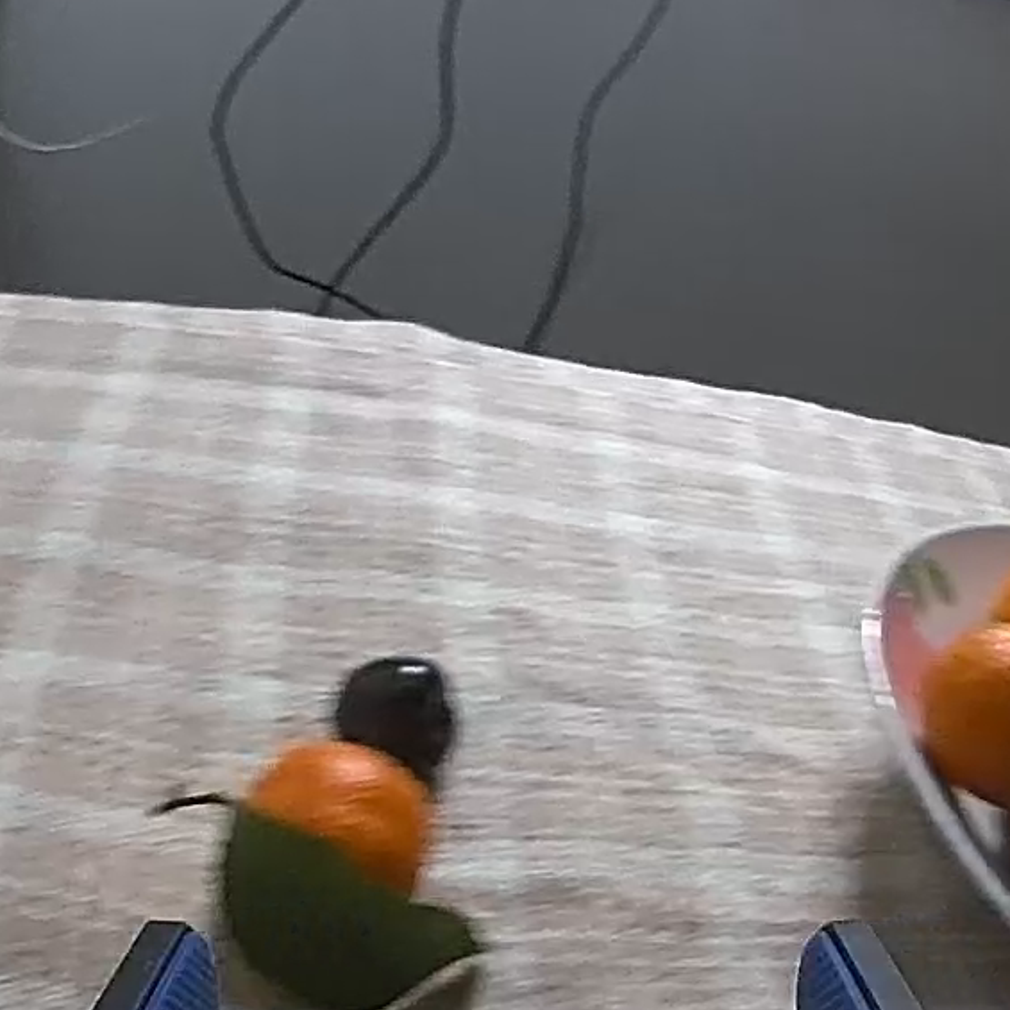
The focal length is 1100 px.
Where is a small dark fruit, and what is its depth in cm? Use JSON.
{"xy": [397, 705], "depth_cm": 21.2}
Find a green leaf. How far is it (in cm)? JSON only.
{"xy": [324, 921], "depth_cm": 16.6}
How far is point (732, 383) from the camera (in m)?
0.699
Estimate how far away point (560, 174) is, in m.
0.580
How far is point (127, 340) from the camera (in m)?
0.314
